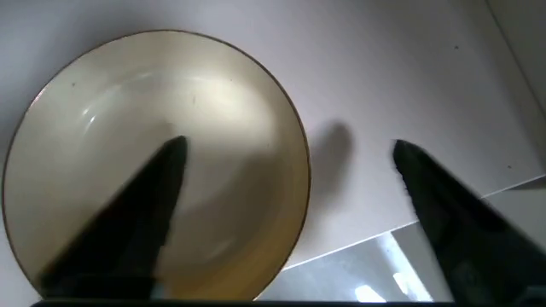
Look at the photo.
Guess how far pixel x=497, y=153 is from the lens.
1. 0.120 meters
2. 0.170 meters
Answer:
2
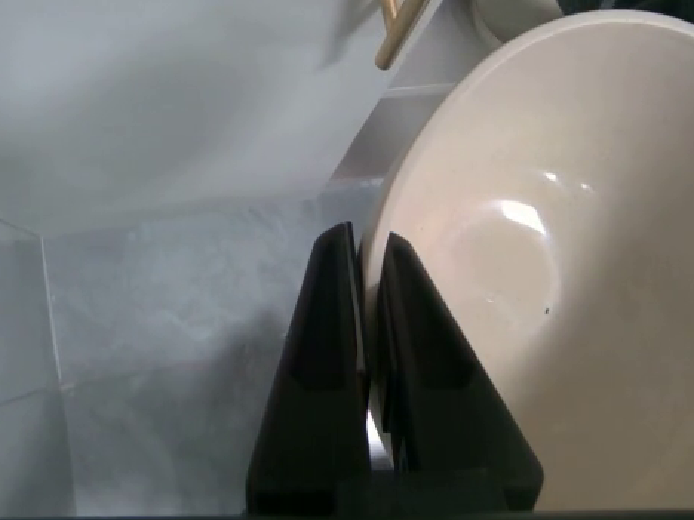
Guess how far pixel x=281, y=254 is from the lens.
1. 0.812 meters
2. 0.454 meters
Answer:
1
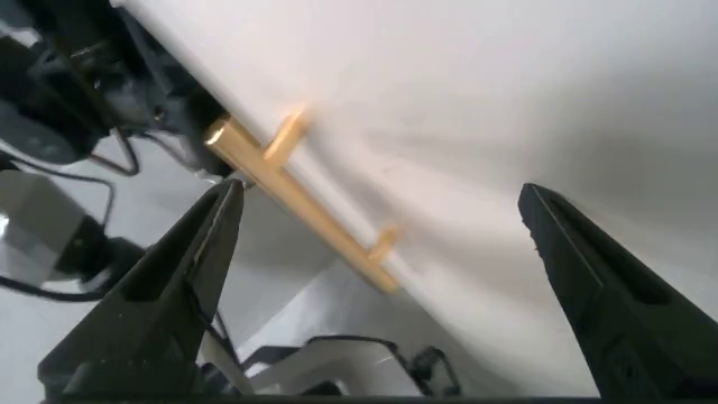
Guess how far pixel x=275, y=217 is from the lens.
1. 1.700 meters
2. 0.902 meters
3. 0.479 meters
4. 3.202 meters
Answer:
2
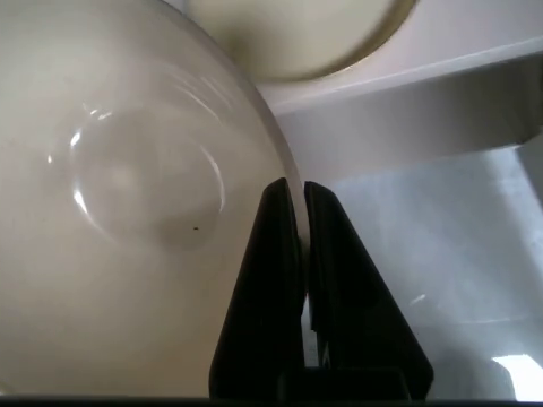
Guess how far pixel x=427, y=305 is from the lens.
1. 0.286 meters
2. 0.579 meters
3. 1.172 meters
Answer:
2
